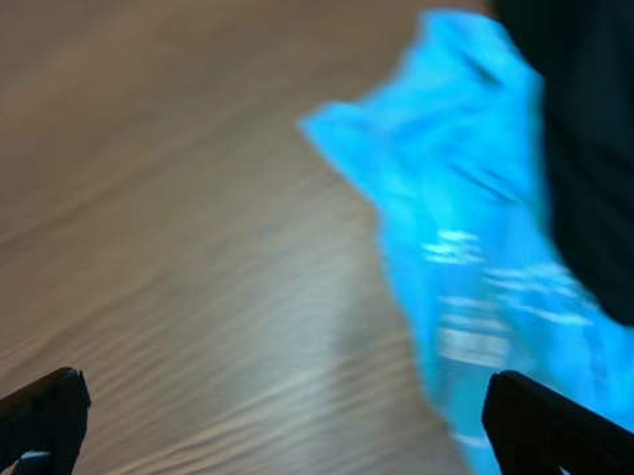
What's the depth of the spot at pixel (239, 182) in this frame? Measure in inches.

13.4 inches.

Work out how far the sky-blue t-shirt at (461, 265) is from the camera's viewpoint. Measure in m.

Looks like 0.304 metres.

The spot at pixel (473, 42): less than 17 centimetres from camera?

nope

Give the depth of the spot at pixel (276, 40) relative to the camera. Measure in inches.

About 13.9 inches.

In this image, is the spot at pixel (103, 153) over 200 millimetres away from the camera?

yep

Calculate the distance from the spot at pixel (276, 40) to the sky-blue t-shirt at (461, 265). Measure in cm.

I get 23.3 centimetres.

